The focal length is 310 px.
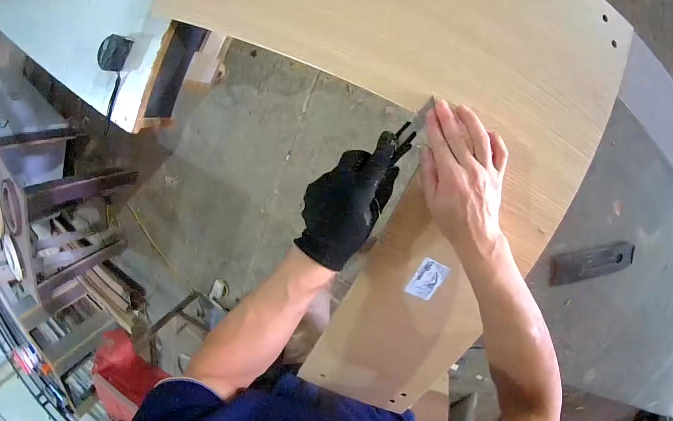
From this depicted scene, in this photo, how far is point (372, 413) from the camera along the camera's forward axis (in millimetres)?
468

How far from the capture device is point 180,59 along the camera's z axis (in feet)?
1.491

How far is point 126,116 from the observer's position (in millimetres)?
428

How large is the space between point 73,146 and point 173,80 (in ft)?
5.282

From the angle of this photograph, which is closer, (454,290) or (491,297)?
(491,297)

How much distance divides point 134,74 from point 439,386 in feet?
5.205

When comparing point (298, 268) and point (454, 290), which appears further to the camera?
point (454, 290)

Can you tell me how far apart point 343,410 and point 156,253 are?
1.474 meters

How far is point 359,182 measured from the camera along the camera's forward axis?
34.1cm

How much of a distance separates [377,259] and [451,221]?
123 mm

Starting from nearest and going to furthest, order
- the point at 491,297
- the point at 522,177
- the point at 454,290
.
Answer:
the point at 491,297 → the point at 522,177 → the point at 454,290

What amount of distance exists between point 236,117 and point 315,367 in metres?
1.039

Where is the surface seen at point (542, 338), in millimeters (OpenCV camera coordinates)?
(234, 150, 274)

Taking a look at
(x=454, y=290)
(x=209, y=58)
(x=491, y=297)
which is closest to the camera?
(x=491, y=297)

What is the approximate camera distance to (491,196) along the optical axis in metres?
0.313

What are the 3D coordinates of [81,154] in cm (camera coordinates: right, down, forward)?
(-154.1, -30.7, 136.6)

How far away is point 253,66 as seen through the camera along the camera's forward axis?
1139mm

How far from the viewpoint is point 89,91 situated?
0.432m

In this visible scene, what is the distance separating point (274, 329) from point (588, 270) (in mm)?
481

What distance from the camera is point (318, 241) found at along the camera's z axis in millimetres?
354

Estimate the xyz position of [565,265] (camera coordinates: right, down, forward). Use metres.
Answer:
(0.350, 0.091, 0.373)

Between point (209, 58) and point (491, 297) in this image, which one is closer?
point (491, 297)

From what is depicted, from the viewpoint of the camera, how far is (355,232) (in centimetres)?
34.6
